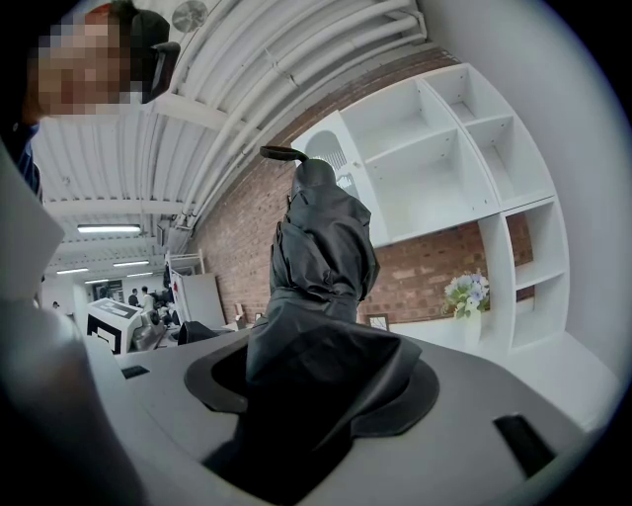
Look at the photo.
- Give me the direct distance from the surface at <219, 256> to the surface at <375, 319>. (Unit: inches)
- 82 inches.
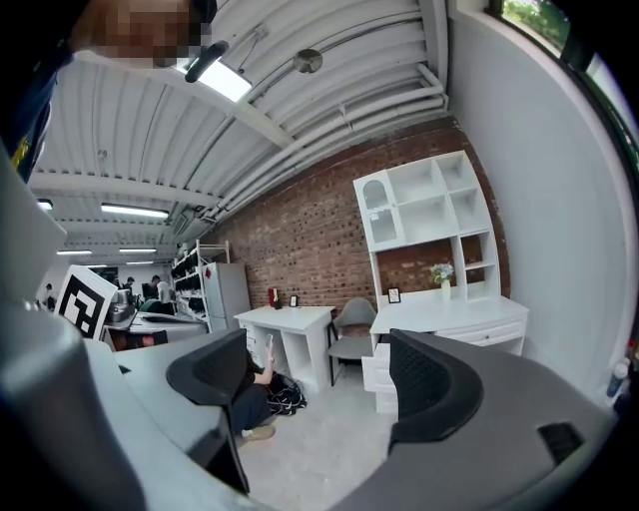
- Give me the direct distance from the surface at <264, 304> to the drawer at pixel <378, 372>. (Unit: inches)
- 79 inches.
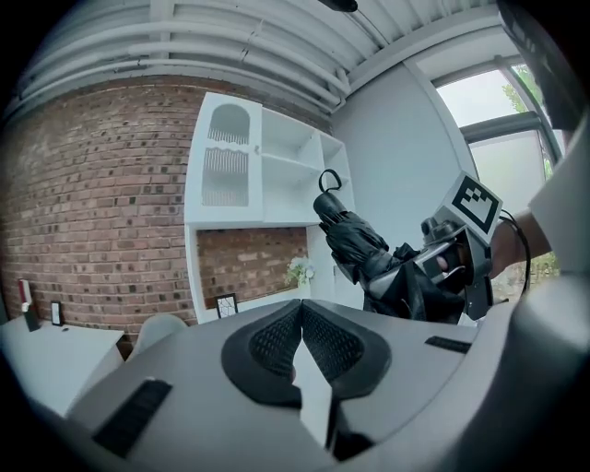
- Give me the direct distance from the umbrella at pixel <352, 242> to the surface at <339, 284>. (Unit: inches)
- 40 inches.
